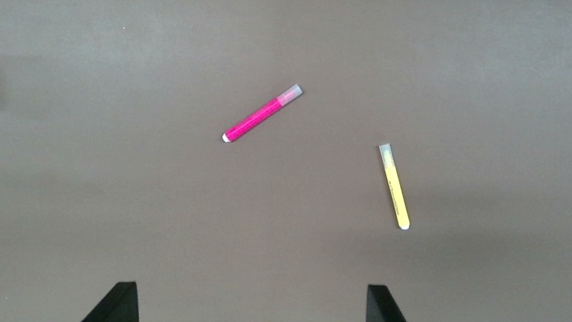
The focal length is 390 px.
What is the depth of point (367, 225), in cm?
59.6
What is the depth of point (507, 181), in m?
0.583
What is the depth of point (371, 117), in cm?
57.5
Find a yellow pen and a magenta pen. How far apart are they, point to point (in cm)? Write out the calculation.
Yellow pen: at (395, 187), depth ~ 58.2 cm
Magenta pen: at (262, 114), depth ~ 57.1 cm
Difference in the image plane ~ 22.6 cm
Depth difference = 58.2 - 57.1 = 1.1 cm
Total distance = sqrt(difference in the image plane**2 + depth difference**2) = sqrt(22.6**2 + 1.1**2) = 22.6 cm
